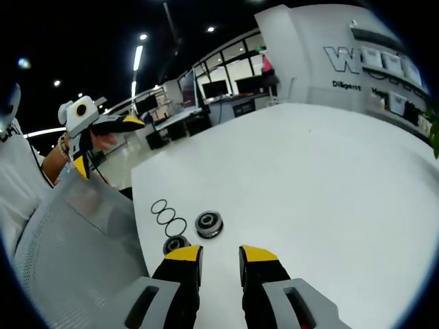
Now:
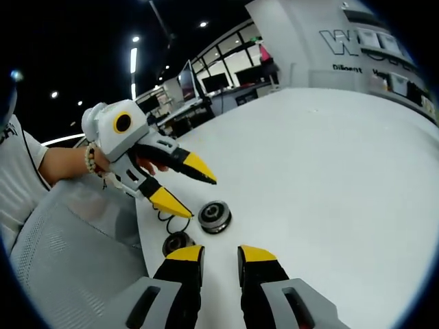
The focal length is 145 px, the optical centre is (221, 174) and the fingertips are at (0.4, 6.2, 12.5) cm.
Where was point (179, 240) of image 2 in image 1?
[178, 242]
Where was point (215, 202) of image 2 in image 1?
[210, 212]
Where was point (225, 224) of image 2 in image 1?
[218, 231]
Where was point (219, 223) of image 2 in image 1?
[213, 229]
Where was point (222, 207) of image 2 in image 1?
[216, 216]
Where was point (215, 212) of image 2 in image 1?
[210, 220]
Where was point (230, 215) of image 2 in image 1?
[222, 224]
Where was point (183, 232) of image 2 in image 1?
[181, 236]
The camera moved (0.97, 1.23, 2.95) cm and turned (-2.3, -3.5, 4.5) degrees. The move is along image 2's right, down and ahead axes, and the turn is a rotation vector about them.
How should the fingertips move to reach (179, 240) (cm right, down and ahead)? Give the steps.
Match in image 1: (178, 242)
Lens distortion: large, but it has little effect on this depth
Without the rotation = (178, 242) rotated by (2.3, 3.5, -4.5) degrees = (193, 237)
Parallax in x = 193 - 179 = 14 px
Pixels from centre = 193 - 221 = -28 px
Depth = (focal length × move right - pixels from centre × move ahead) / parallax = (145 × 0.97 - (-28) × 2.95) / 14 = (140.65 - (-82.6)) / 14 = 223.25 / 14 = 15.9 cm
Right of the camera ≈ -5.2 cm
Down from the camera ≈ 8.0 cm
Offset = (right, down, depth) - fingertips = (-5.2, 8.0, 15.9) - (0.4, 6.2, 12.5) = (-5.6, 1.8, 3.4) cm
Between the fingers? no
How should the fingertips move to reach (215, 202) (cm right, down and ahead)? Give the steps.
Match in image 1: (210, 212)
Lens distortion: small
Without the rotation = (210, 212) rotated by (2.3, 3.5, -4.5) degrees = (222, 206)
Parallax in x = 222 - 215 = 7 px, too small to triangulate
Estimated depth ≈ 18.9 cm
Right of the camera = (x - centre x) × depth / focal length = (215 - 221) × 18.9 / 145 = -0.8 cm
Down from the camera = (y - centre y) × depth / focal length = (202 - 174) × 18.9 / 145 = 3.6 cm
Offset = (right, down, depth) - fingertips = (-0.8, 3.6, 18.9) - (0.4, 6.2, 12.5) = (-1.2, -2.6, 6.4) cm
Between the fingers? no
